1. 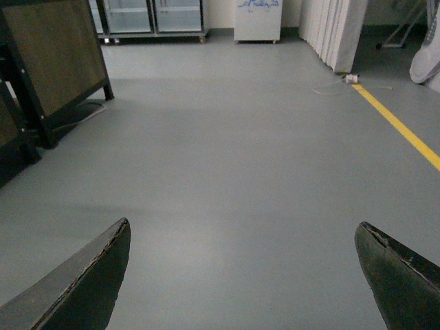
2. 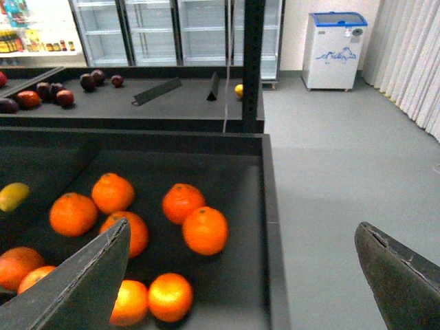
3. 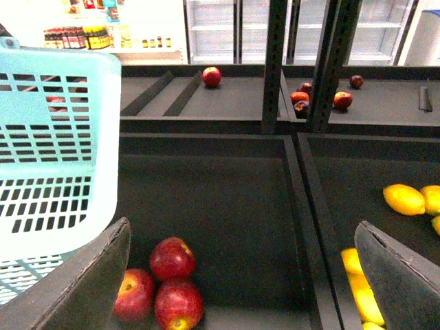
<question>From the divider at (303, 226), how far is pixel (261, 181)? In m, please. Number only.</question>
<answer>0.208</answer>
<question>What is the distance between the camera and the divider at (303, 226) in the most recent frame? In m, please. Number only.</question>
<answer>0.594</answer>
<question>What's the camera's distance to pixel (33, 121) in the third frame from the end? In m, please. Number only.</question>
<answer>1.226</answer>
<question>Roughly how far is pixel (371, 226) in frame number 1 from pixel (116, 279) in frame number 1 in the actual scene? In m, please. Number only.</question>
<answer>0.086</answer>
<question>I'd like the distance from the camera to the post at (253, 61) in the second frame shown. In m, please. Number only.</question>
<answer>0.794</answer>
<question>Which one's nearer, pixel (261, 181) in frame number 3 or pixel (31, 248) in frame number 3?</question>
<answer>pixel (31, 248) in frame number 3</answer>
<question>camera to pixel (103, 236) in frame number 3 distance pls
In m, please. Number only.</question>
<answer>0.086</answer>
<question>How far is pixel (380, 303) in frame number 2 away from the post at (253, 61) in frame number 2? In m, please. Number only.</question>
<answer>0.792</answer>
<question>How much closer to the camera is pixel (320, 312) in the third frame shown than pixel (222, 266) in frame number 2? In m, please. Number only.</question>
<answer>0.117</answer>
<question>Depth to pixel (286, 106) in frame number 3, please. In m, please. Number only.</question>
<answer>1.066</answer>
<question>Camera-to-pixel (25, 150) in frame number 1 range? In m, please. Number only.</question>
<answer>1.157</answer>
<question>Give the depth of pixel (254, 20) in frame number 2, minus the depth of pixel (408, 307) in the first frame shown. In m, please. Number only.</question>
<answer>0.650</answer>
